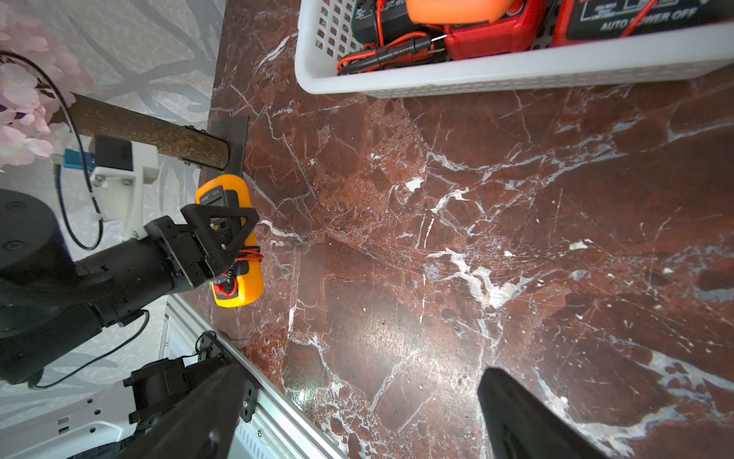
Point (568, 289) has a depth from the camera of 216 millimetres.
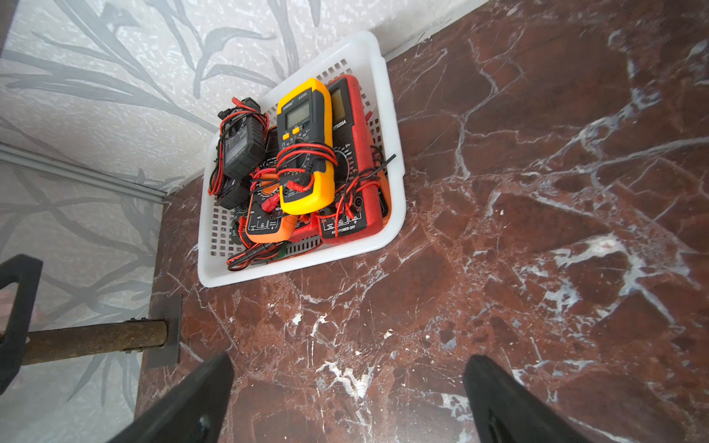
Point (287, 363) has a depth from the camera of 400 millimetres.
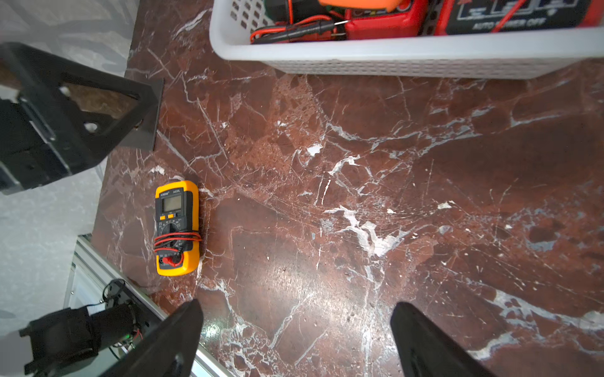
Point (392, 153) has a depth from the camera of 242 millimetres.
